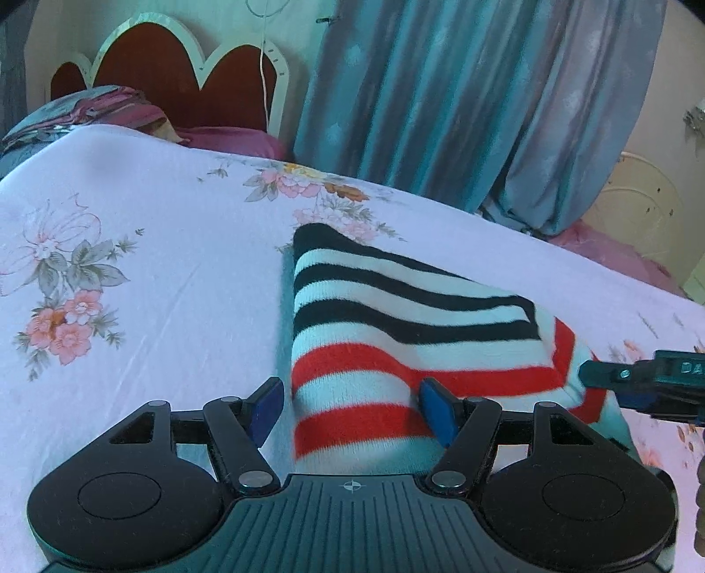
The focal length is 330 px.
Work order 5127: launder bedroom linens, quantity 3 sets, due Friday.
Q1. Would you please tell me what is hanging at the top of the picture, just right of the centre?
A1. A curtain

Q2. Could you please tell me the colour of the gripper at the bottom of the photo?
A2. Black, with blue fingertip pads

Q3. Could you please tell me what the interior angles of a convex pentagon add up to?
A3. The interior angles of a convex pentagon add up to 540 degrees.

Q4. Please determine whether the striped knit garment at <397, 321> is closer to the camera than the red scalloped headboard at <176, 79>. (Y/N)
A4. Y

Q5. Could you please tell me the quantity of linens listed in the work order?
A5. The work order lists a quantity of 3 sets.

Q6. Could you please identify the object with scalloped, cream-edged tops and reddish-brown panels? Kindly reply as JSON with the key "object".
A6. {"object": "headboard"}

